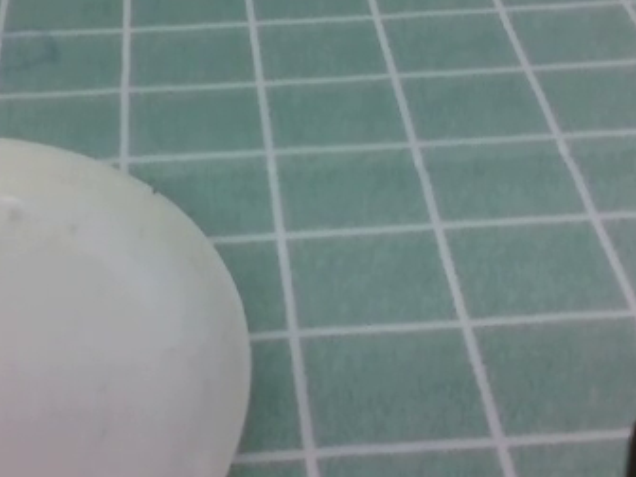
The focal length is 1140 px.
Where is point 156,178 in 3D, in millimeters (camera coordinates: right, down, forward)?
(-52, -19, 367)

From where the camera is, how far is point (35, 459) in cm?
29.0

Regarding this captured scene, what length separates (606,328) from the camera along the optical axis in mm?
333

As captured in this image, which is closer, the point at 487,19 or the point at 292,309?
the point at 292,309

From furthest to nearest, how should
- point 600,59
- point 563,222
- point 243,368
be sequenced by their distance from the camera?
point 600,59 → point 563,222 → point 243,368

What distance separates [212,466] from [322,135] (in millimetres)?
142

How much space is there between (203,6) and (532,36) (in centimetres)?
12.5

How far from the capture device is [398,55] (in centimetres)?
41.7

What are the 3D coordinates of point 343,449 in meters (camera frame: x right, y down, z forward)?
(0.006, 0.054, 0.299)

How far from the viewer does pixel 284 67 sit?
0.410 meters

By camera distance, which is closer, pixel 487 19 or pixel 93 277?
pixel 93 277

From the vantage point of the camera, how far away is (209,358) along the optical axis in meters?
0.305

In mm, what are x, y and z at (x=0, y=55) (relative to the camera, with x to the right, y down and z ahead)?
(-115, -66, 407)

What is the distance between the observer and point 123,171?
0.370 m

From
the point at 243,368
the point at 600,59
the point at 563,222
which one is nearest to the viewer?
the point at 243,368

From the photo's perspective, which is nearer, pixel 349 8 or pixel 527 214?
pixel 527 214

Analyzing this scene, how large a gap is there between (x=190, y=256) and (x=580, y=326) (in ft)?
0.369

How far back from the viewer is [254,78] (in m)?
0.405

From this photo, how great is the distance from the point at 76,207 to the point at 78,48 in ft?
0.310

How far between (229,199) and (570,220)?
10.6 cm

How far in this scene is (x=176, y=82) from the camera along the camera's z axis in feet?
1.317

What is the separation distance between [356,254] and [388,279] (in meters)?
0.014

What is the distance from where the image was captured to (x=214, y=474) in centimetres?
27.7
